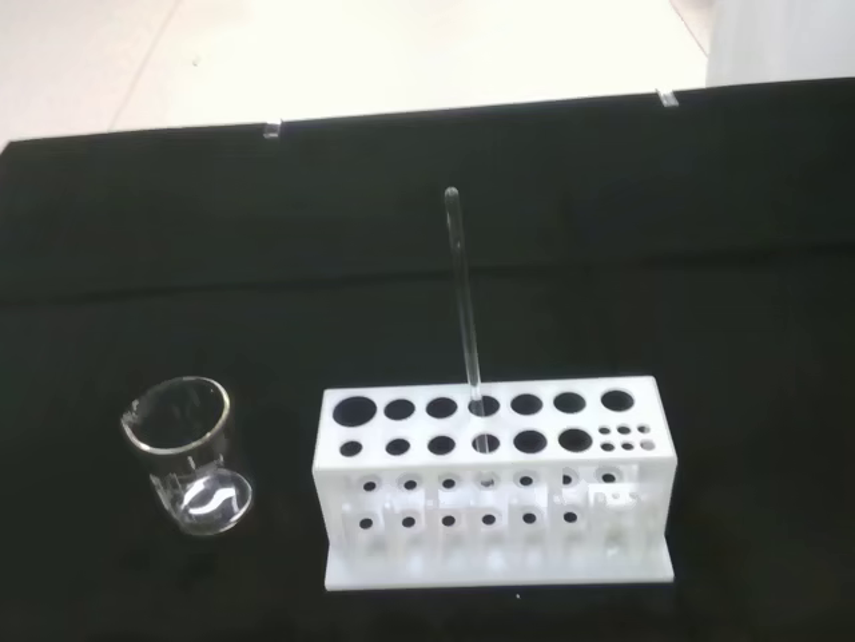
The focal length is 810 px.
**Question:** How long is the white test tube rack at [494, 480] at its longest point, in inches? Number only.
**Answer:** 9.0

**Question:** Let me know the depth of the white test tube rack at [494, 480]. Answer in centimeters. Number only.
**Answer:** 52.9

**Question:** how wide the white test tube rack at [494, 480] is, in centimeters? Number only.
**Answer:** 13.3

